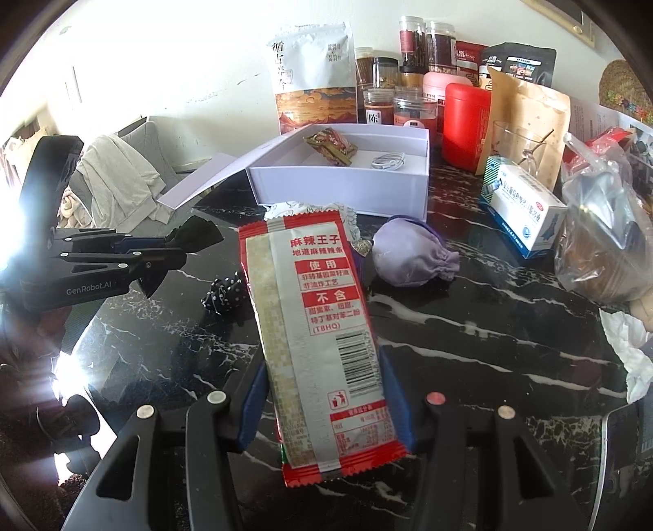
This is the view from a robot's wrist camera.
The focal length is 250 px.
Question: the red snack packet at column 318, row 326 broader than 32 millimetres
(yes/no)
Answer: Yes

